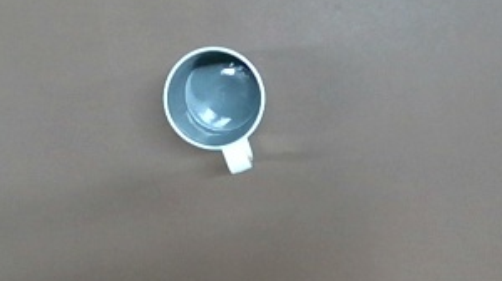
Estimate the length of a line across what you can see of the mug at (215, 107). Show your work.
Actual size: about 8.9 cm
Edge pixels: (163, 96), (260, 117)
Size in the image = sqrt((260 - 163)^2 + (117 - 96)^2) = 99 px
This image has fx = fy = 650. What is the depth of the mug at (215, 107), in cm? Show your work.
Depth = focal length * actual size / size in the image = 650 * 8.9 / 99 = 58.4 cm
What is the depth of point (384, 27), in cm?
60.4
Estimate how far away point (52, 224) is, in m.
0.640
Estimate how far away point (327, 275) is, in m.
0.642
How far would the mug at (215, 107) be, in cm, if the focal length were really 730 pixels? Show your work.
Depth = focal length * actual size / size in the image = 730 * 8.9 / 99 = 65.6 cm
